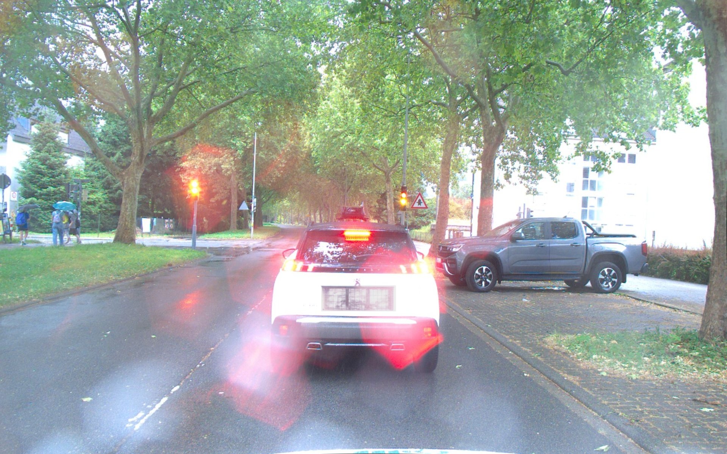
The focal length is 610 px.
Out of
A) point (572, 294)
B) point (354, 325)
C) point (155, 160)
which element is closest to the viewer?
point (354, 325)

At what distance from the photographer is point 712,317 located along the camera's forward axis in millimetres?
7509

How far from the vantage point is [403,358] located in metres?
5.92

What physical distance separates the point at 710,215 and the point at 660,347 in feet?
78.5

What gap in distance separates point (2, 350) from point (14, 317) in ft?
10.4

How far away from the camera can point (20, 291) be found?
11252 millimetres

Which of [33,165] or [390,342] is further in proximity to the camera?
[33,165]

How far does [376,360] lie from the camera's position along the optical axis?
5.93 m

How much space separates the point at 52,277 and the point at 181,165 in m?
45.3

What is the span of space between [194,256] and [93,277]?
31.6 feet

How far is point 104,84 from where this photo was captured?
30.0 metres

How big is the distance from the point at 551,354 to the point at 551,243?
812 cm

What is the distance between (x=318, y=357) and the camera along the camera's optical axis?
584cm

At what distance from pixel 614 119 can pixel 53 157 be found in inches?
1724

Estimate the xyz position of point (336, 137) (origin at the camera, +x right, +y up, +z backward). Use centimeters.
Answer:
(-278, 703, -5216)

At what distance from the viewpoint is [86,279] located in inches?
546

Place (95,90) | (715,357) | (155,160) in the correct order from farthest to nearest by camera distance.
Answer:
(155,160) > (95,90) > (715,357)

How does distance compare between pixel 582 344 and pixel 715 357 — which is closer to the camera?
pixel 715 357

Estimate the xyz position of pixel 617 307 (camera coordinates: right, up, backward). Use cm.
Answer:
(505, -163, -1245)

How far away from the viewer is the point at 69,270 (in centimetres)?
1495

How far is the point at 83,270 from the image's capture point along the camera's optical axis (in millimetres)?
15389

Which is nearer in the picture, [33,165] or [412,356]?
[412,356]

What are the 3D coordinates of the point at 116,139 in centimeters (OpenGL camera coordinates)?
(-2359, 748, -5698)
